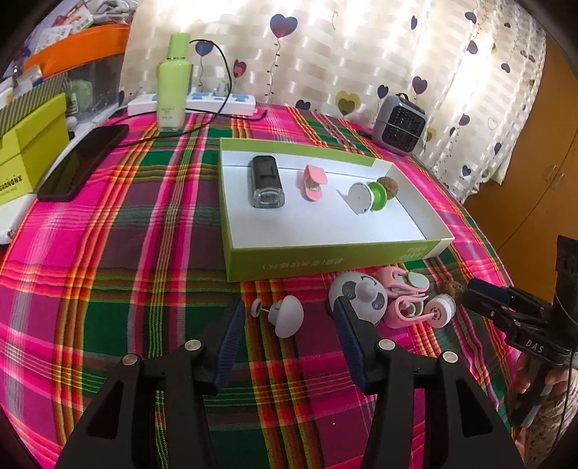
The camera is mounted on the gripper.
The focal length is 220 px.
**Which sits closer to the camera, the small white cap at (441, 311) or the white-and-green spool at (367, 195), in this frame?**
The small white cap

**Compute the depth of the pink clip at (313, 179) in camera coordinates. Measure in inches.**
8.2in

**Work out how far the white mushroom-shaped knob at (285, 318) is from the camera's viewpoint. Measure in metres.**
0.118m

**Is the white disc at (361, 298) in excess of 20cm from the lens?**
No

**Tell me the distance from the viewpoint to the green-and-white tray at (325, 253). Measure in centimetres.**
14.5cm

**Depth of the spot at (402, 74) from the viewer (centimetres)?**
44.8cm

